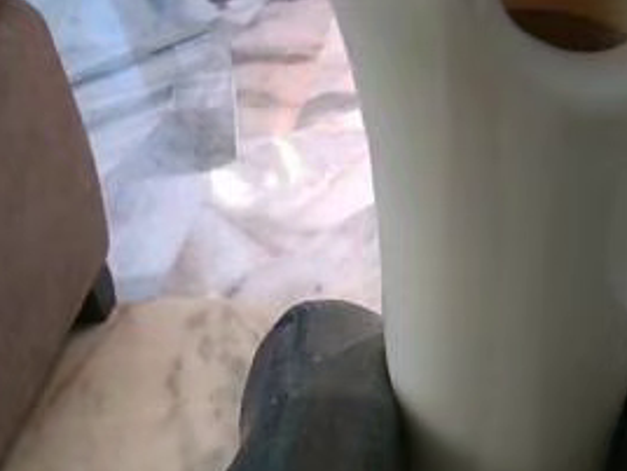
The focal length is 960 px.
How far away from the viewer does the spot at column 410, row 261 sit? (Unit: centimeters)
6.9 centimeters
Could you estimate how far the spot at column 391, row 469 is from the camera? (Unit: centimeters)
7.3 centimeters
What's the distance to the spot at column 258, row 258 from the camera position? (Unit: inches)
55.6 inches
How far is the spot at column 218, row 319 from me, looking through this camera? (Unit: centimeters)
131.8 centimeters
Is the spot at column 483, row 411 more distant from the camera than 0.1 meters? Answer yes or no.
no
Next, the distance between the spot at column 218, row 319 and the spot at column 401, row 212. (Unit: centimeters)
126.3 centimeters
